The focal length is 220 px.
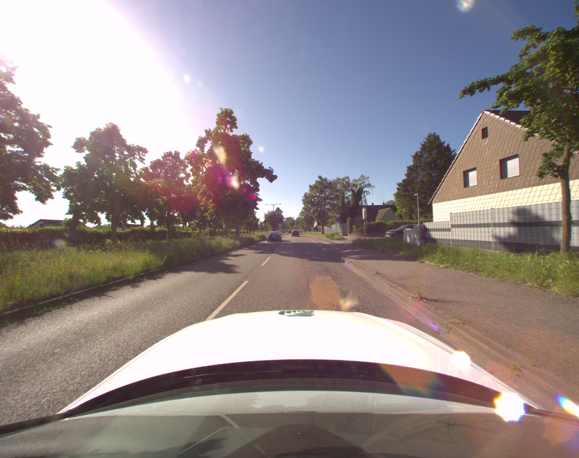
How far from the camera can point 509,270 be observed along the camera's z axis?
17.2 ft

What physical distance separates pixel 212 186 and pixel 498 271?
2003 cm

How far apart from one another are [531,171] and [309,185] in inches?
1347

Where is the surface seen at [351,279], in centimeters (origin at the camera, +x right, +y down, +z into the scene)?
(179, 157, 668)

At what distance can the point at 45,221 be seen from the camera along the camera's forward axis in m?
28.2

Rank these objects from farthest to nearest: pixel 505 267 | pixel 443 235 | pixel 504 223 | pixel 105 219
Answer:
pixel 105 219
pixel 443 235
pixel 504 223
pixel 505 267

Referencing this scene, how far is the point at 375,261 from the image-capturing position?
9020 millimetres

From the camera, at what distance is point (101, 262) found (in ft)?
23.7

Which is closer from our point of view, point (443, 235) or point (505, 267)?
point (505, 267)

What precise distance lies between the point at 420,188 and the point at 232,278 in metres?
38.4

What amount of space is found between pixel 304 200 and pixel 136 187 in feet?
88.3

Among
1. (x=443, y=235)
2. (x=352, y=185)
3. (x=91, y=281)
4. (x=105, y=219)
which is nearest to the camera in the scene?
(x=91, y=281)

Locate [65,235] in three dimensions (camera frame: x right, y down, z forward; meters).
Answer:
(-24.83, 0.79, 23.60)

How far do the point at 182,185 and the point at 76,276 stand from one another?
116ft

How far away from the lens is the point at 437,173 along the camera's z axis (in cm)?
3620

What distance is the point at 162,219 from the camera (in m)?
29.1

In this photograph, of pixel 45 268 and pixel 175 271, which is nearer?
pixel 45 268

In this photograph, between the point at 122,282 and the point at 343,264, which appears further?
the point at 343,264

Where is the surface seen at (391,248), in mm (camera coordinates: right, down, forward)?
(4997, 1052, 11025)

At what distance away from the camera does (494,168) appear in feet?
40.6

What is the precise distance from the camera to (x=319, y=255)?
12769 millimetres

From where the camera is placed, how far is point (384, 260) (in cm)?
897

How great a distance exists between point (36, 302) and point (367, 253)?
11.8 m
